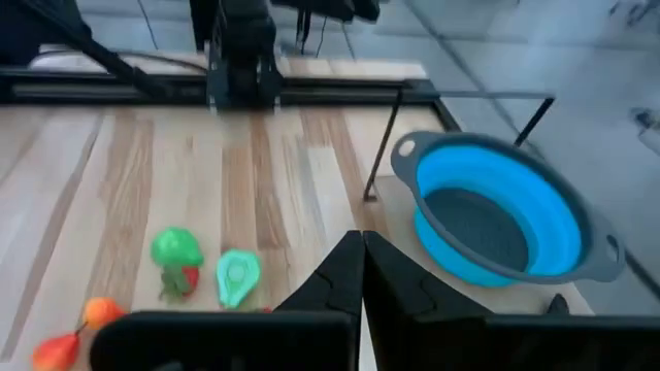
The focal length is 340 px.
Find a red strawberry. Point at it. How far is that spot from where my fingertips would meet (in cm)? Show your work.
Where the fingertips would meet: pixel (363, 245), depth ≈ 10.9 cm
Red strawberry: pixel (179, 277), depth ≈ 34.4 cm
Ahead = object depth − fingertip depth = 34.4 − 10.9 = 23.5 cm
Right of the fingertips ≈ -16.5 cm
Down from the fingertips ≈ 7.3 cm
Distance = √(ahead² + right² + down²) = √(23.5² + (-16.5)² + 7.3²) = 29.6 cm
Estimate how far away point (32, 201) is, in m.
0.409
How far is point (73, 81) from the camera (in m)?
0.548
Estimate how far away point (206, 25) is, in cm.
74.0
